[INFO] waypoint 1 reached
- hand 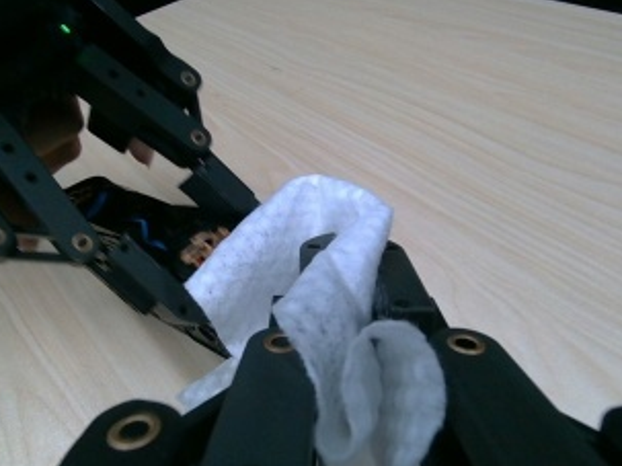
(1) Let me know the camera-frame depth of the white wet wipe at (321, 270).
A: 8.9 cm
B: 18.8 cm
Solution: A
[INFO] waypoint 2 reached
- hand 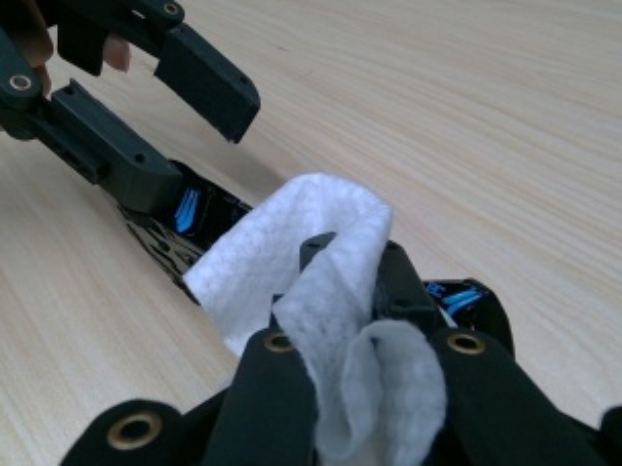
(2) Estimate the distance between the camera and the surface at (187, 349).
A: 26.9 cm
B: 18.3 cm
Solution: B
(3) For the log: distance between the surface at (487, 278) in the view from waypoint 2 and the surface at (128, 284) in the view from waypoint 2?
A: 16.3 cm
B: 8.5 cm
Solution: A
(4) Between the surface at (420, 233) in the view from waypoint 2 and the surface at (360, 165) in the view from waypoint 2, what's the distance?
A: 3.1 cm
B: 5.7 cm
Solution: B
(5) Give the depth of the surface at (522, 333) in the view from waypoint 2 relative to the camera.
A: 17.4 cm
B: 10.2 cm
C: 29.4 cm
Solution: A
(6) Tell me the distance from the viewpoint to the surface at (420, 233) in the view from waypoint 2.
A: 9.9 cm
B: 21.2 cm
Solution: B
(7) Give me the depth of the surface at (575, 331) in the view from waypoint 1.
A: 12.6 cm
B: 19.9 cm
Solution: B
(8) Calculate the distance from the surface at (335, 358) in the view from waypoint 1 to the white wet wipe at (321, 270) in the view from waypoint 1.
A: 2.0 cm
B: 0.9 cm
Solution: A
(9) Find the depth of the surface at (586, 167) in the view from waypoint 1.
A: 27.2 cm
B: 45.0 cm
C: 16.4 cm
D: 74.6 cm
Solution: A
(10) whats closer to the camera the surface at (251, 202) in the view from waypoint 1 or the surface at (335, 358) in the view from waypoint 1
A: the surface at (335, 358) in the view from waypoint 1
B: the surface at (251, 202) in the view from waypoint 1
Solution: A
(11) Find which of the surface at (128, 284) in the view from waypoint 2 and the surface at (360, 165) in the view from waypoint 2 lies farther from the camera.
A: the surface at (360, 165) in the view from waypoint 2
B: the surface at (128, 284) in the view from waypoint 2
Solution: A
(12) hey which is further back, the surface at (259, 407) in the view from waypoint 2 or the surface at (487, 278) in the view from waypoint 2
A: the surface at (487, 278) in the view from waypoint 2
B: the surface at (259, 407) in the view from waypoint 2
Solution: A
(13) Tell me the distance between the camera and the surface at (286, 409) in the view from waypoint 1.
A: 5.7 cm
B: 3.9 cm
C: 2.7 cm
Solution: A
